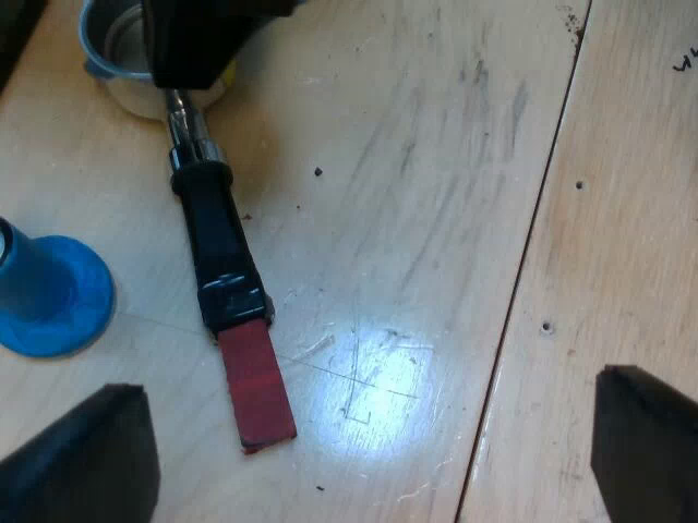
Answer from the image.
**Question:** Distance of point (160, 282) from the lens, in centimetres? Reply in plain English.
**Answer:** That's 28.3 centimetres.

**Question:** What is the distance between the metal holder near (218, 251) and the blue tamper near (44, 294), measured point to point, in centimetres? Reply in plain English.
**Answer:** That's roughly 6.4 centimetres.

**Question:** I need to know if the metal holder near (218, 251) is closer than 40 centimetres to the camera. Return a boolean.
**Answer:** True

